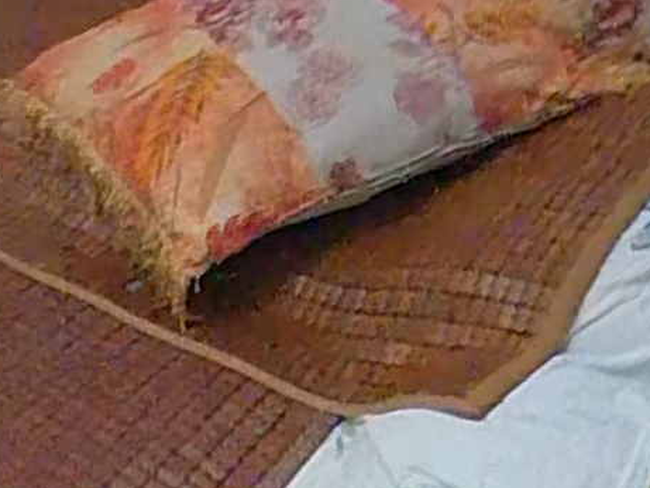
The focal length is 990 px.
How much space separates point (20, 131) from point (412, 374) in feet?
2.32

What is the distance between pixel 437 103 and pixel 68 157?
45.3cm

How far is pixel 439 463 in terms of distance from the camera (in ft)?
2.76

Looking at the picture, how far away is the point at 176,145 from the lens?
1114 millimetres

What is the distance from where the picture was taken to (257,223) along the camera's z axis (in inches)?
42.15

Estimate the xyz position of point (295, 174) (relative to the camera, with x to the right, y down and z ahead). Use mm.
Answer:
(-33, -76, 1085)

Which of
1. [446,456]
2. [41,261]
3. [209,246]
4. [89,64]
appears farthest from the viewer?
[89,64]

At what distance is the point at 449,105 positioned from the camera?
1162 millimetres

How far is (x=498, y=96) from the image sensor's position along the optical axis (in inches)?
46.65

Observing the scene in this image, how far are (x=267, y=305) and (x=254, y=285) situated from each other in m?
0.03

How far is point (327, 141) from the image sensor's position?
1112 mm

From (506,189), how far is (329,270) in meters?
0.22

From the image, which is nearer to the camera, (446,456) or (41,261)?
(446,456)

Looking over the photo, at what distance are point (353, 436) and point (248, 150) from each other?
33.6cm

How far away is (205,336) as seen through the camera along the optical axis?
1.08 metres

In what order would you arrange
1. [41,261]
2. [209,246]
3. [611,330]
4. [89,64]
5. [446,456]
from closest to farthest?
[446,456] < [611,330] < [209,246] < [41,261] < [89,64]

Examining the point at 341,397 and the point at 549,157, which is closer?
the point at 341,397

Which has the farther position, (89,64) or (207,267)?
(89,64)

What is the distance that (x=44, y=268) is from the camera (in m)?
1.15

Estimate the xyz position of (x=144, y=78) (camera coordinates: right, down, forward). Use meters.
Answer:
(-0.217, -0.199, 1.184)

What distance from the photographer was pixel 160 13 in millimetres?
1287

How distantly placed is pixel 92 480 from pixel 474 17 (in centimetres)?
71.7

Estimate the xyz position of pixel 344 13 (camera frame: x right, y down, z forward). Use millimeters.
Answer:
(24, -285, 1228)
